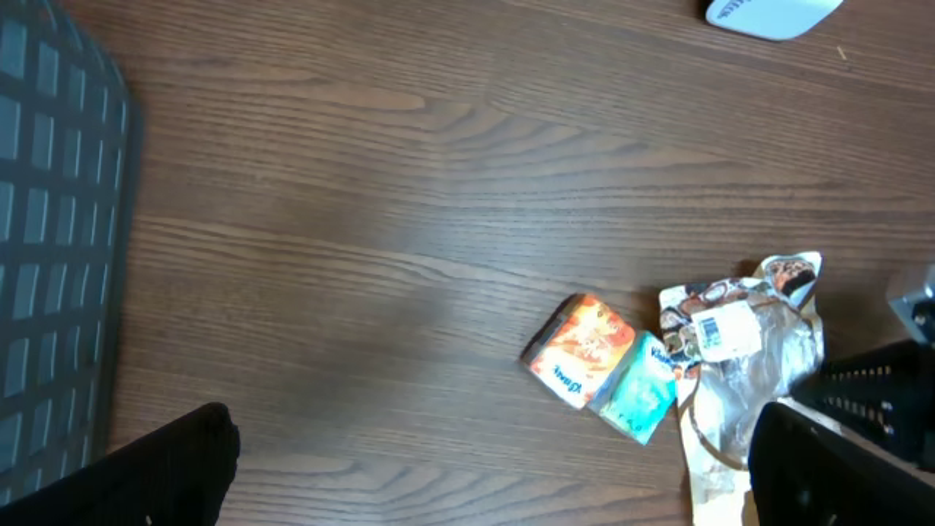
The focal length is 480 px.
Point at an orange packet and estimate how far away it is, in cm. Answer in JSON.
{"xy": [576, 352], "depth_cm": 35.2}
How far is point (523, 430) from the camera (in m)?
0.378
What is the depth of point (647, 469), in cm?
39.2
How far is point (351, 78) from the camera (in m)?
0.362
